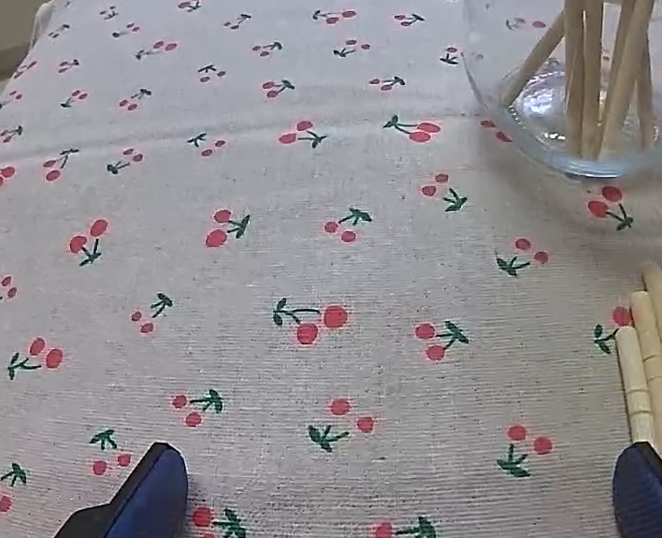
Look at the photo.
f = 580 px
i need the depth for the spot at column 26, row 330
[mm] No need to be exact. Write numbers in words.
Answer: One hundred fifty-five millimetres
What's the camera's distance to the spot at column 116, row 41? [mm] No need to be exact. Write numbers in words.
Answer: Two hundred fifty-two millimetres
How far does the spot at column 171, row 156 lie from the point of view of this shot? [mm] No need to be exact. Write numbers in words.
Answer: One hundred ninety-one millimetres
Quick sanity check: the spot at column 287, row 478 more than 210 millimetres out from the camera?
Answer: No
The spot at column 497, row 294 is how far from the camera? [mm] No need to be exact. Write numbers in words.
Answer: One hundred forty-two millimetres
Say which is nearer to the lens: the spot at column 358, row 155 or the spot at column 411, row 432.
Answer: The spot at column 411, row 432
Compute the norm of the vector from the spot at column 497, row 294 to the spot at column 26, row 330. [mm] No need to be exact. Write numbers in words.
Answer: One hundred thirty-five millimetres
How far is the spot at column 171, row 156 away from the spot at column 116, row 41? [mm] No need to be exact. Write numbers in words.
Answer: One hundred six millimetres
